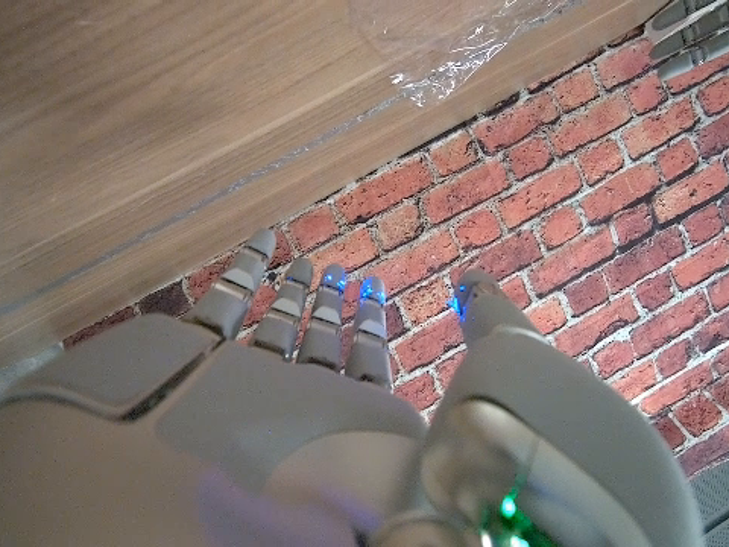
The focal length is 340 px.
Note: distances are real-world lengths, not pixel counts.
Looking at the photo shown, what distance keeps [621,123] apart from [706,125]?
0.628 feet

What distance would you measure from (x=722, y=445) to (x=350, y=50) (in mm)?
1016

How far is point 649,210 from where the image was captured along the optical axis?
0.71 metres

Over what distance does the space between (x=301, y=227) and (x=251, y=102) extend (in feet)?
1.25

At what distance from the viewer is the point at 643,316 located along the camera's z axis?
0.71m

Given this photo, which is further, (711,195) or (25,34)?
(711,195)

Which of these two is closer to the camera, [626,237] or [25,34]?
[25,34]

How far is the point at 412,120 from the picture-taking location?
0.48 m

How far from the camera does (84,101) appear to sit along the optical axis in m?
0.17

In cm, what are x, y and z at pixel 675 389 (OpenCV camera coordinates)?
(64.1, 22.3, 71.9)

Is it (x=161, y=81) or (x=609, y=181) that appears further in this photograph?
(x=609, y=181)

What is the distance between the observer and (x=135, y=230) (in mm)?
325

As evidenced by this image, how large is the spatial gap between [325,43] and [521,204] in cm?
55.5

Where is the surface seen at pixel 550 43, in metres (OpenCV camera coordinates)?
(0.263, -0.301, 0.501)

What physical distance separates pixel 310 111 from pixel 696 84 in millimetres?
881

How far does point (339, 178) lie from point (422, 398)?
15.87 inches

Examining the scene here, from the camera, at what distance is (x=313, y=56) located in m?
0.23

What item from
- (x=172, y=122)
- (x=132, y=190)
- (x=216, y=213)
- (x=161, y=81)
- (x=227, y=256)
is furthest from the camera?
(x=227, y=256)

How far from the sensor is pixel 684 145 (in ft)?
2.39

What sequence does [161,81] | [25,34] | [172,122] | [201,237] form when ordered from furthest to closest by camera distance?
1. [201,237]
2. [172,122]
3. [161,81]
4. [25,34]

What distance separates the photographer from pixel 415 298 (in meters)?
0.64

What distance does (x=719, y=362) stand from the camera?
732 millimetres

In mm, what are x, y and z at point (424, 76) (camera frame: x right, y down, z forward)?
(61, -188, 359)
